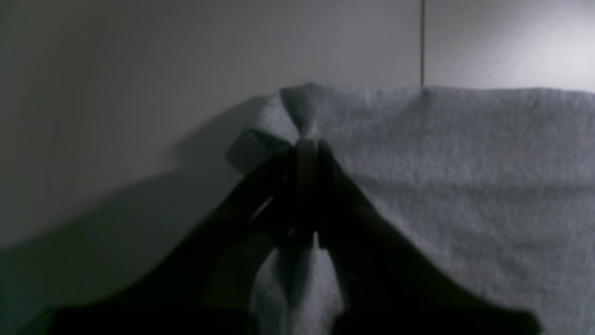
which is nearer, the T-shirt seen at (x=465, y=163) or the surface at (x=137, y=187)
The surface at (x=137, y=187) sits closer.
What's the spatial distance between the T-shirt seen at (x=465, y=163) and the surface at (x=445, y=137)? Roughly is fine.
Looks like 2 centimeters.
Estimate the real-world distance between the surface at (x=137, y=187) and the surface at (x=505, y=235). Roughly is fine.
About 18 centimeters apart.
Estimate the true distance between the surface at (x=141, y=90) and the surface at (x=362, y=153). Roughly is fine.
Close to 10 centimeters.
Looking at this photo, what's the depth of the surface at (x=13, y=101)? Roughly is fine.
Close to 9 centimeters.
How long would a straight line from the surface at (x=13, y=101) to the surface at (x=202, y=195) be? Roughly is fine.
Close to 8 centimeters.
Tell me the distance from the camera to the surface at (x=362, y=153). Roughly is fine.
Estimated at 12 centimeters.
